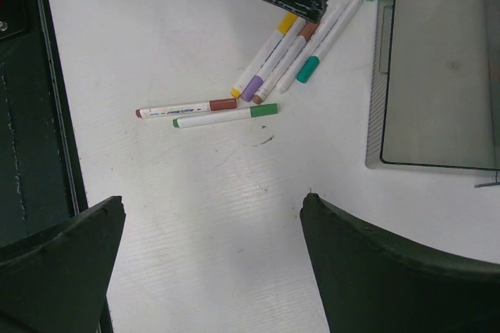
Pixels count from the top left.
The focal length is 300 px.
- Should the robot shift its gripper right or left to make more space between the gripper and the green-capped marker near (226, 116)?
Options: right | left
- left
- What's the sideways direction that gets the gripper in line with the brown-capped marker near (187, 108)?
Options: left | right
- left
